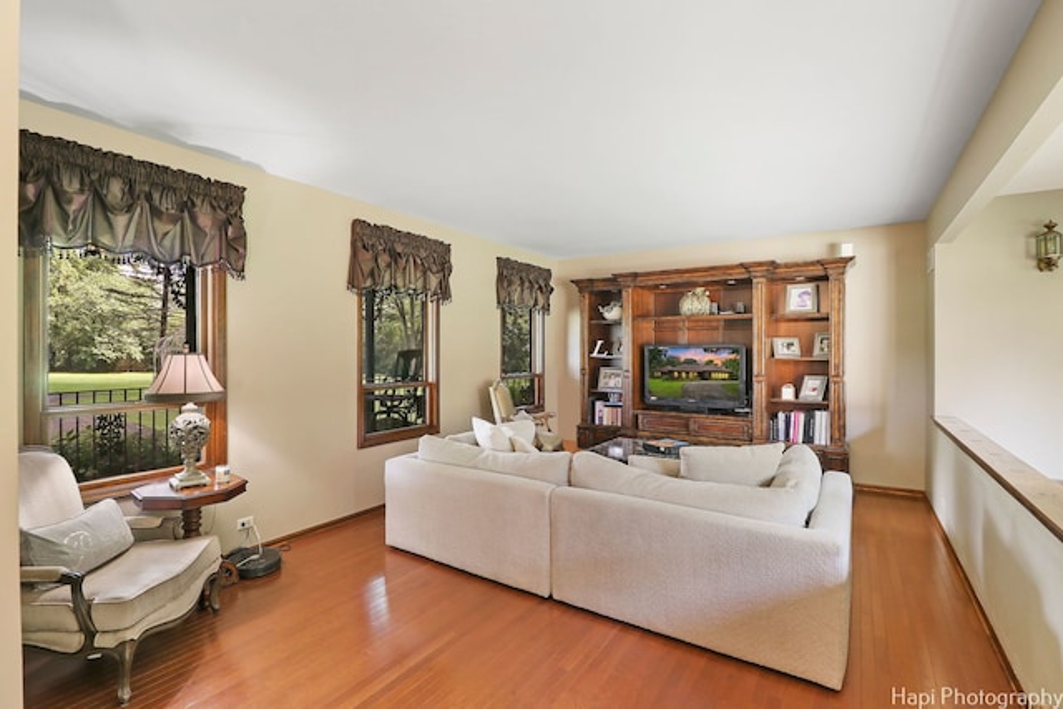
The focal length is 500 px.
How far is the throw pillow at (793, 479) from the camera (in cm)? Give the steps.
Endpoints: (780, 460), (820, 490)
Real size ≈ 23.8 cm
Apparent size = √((820 - 780)² + (490 - 460)²) = 50 px
Distance = focal length × real size / apparent size = 500 × 23.8 / 50 = 238.0 cm
